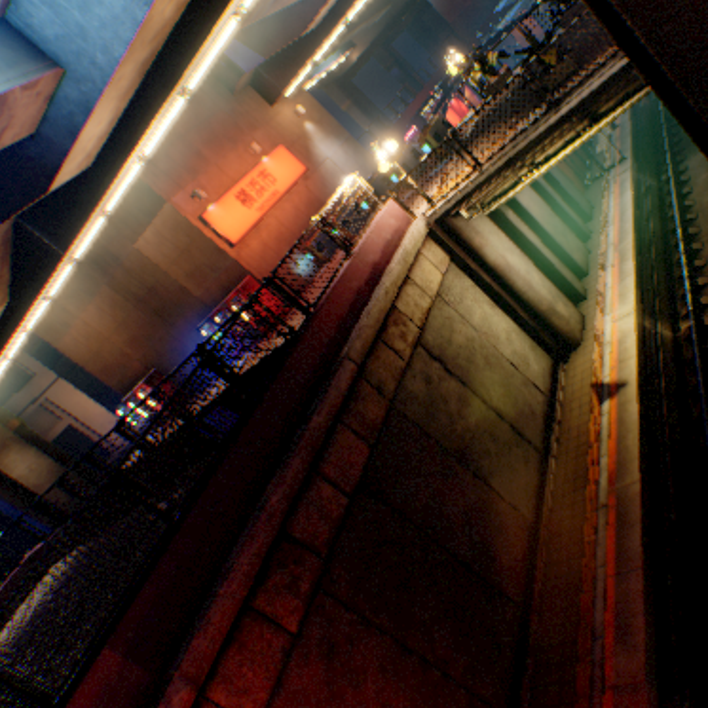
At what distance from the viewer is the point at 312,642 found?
9.87m

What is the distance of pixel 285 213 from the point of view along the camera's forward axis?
84.7 feet

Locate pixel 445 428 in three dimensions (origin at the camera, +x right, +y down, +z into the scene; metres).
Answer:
(2.10, 1.61, 13.69)

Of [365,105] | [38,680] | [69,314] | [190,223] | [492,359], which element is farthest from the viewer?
[365,105]

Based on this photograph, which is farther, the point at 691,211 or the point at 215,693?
the point at 691,211

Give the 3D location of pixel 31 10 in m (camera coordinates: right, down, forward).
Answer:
(-5.86, -6.38, 11.62)

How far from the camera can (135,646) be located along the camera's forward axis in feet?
28.5

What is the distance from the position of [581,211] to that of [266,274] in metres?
12.7

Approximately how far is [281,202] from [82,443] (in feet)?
86.6

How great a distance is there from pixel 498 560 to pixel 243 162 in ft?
63.3

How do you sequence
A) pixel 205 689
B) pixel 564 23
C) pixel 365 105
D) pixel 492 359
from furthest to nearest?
pixel 365 105, pixel 564 23, pixel 492 359, pixel 205 689

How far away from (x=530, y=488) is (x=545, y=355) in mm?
4722

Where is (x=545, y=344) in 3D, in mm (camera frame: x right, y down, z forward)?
(5798, -315, 17667)

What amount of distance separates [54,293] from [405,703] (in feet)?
52.8

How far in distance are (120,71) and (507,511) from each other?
12.1 meters

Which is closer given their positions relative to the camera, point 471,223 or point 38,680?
point 38,680

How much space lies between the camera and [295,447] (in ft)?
36.1

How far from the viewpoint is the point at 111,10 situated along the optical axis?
1103 centimetres

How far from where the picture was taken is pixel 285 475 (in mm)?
10554

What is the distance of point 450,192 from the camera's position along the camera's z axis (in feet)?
51.8

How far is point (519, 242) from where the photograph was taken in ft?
61.6

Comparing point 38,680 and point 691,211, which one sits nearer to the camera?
point 38,680

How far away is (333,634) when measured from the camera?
1013cm
